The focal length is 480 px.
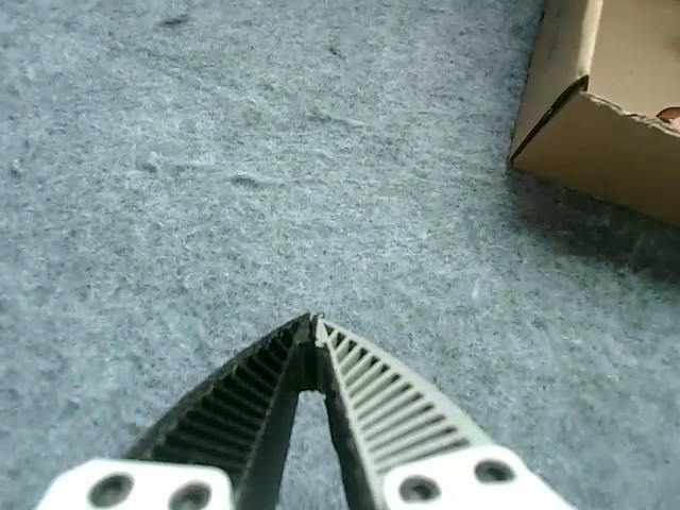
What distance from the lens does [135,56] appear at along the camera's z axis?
19.5cm

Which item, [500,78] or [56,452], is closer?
[56,452]

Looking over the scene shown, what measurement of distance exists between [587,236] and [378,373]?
0.127 m

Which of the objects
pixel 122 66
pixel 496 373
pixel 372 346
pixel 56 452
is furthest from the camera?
pixel 122 66

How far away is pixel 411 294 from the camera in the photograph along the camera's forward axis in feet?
0.568

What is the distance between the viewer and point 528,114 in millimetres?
189

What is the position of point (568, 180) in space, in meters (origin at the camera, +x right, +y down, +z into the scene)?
(0.092, -0.030, 0.193)

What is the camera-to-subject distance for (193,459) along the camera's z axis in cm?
8.1

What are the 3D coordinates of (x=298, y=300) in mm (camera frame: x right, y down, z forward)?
(-15, 16, 167)

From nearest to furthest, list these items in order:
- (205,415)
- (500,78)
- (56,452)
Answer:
(205,415) < (56,452) < (500,78)

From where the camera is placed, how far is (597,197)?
0.646ft

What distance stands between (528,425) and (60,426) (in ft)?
0.490

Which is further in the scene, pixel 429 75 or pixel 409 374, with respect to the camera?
pixel 429 75

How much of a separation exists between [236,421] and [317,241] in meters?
0.093

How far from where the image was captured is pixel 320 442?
0.152 m

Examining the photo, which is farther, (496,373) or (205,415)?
(496,373)

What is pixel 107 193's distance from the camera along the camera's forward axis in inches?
6.83

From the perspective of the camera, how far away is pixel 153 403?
151 millimetres

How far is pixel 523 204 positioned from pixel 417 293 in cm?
6.0

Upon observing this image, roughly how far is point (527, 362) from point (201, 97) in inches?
6.28

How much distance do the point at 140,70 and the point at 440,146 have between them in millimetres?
125

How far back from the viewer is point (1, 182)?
0.559ft

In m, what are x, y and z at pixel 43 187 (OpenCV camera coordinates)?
(-0.106, -0.024, 0.172)
